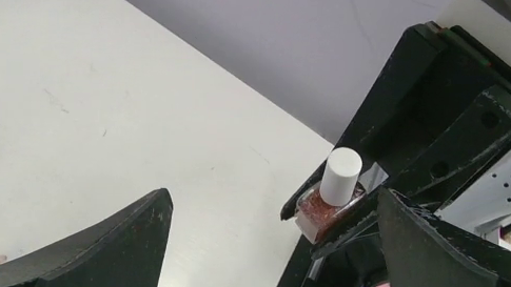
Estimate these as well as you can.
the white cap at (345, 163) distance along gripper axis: 3 cm
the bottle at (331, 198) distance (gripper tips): 6 cm
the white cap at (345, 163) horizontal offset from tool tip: right 3 cm
